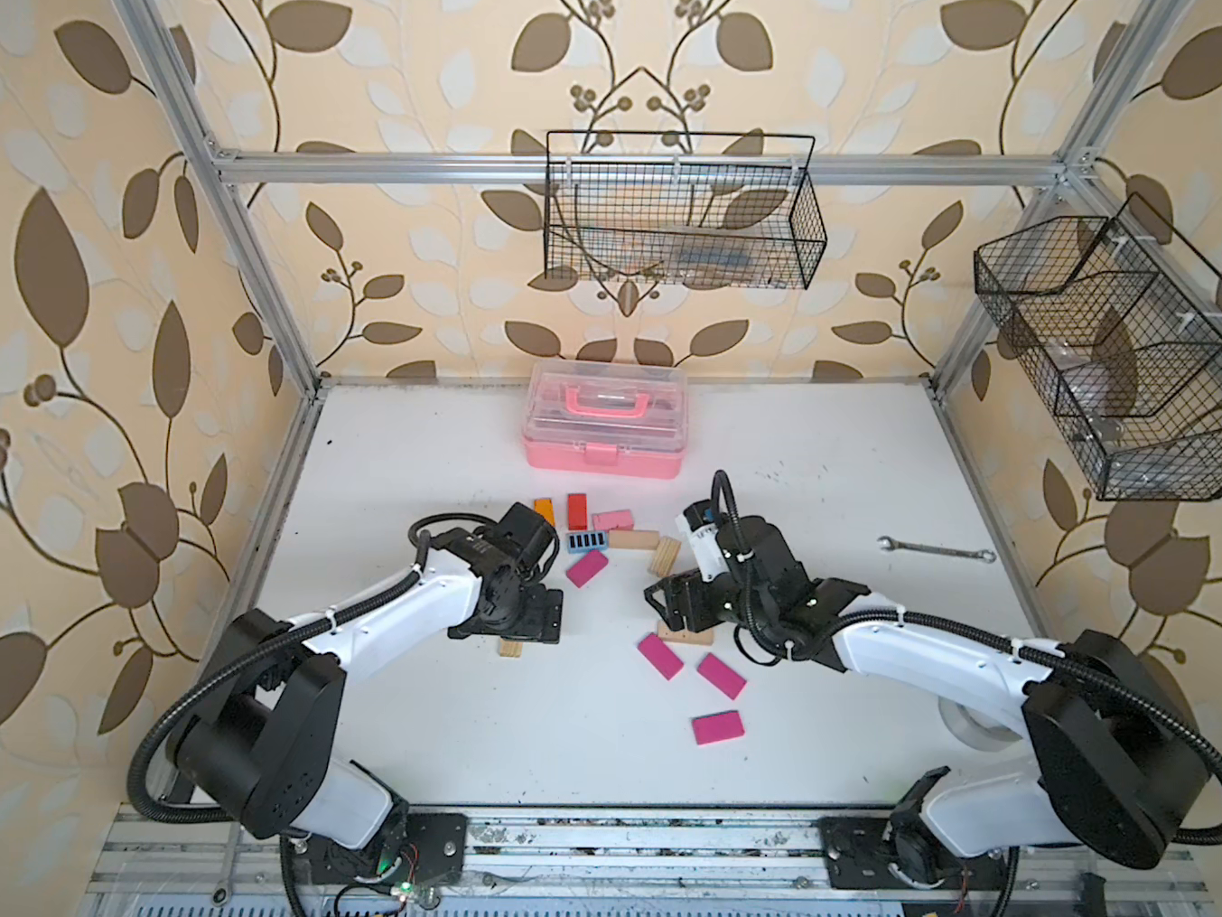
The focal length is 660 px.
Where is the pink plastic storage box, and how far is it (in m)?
(612, 418), 1.016 m
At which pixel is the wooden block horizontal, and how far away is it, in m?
(629, 538), 1.016 m
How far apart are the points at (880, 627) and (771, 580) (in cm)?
11.6
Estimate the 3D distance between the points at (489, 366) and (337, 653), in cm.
82.7
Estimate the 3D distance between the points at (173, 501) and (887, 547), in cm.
101.6
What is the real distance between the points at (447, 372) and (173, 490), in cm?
51.1
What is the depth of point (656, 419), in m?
1.03
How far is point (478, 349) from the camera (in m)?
1.21
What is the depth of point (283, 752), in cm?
43.3
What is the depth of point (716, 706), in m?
0.88
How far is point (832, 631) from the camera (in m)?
0.60
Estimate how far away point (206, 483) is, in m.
0.96
